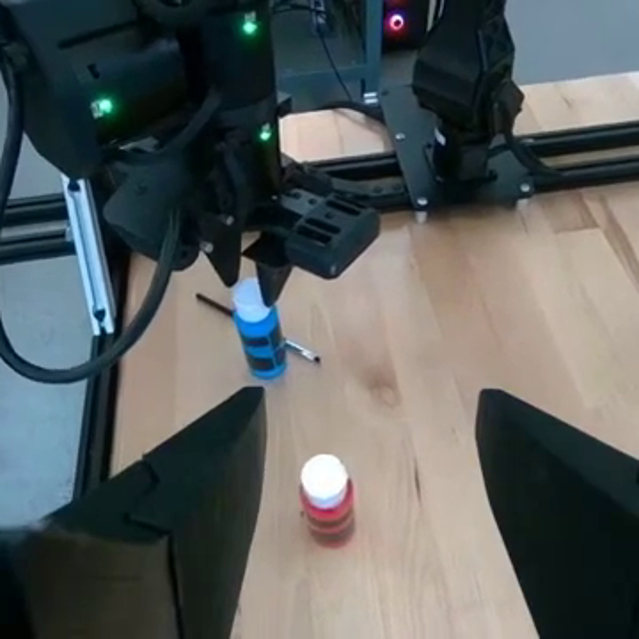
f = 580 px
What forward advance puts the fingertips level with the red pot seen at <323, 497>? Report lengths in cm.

17.9 cm.

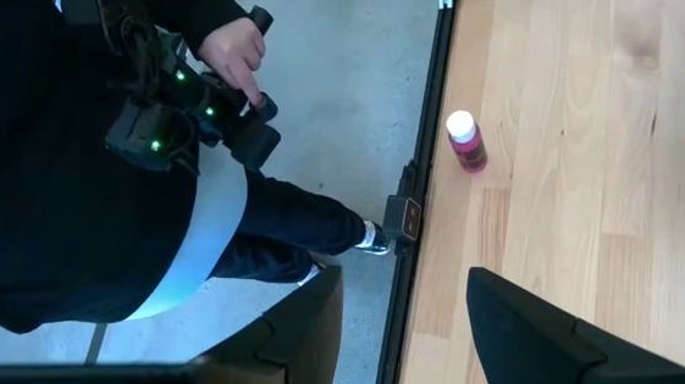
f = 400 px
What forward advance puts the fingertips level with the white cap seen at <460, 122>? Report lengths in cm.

31.0 cm.

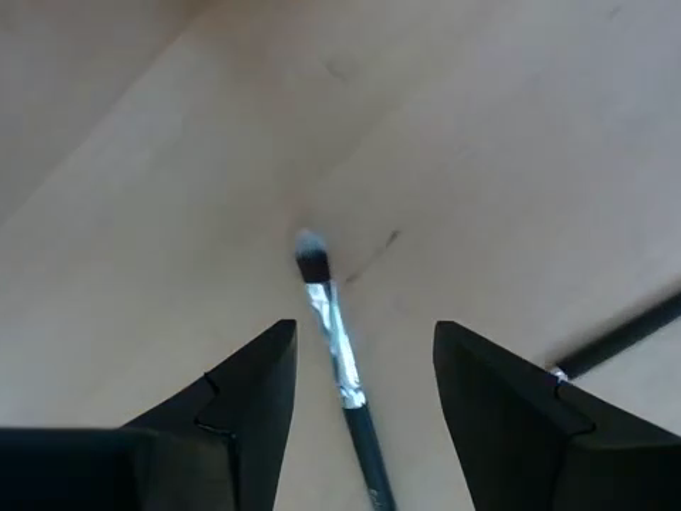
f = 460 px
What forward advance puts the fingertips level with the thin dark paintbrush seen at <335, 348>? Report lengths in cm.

2.1 cm.

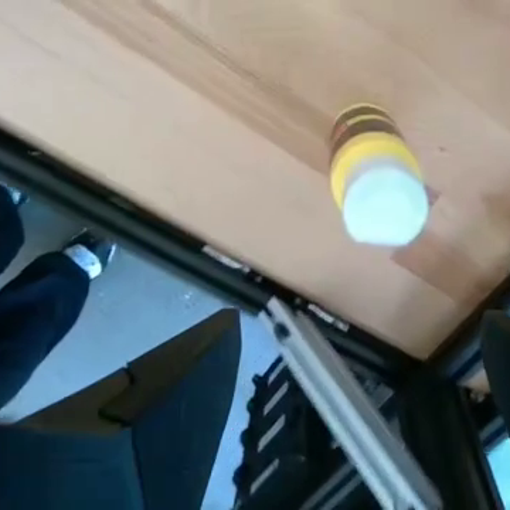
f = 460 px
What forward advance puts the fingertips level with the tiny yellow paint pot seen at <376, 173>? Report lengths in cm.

4.4 cm.

